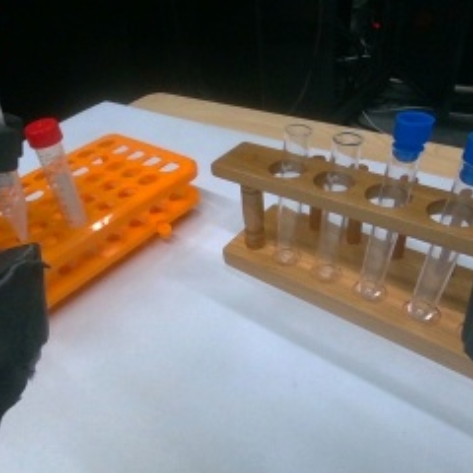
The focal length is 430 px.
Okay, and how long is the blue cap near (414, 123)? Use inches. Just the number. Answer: 0.8
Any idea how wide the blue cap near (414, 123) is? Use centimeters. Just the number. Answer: 1.4
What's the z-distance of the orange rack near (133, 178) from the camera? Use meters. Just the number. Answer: 0.344
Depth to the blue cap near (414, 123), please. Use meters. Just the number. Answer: 0.190
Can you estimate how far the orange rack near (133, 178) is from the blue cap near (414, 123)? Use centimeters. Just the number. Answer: 21.7
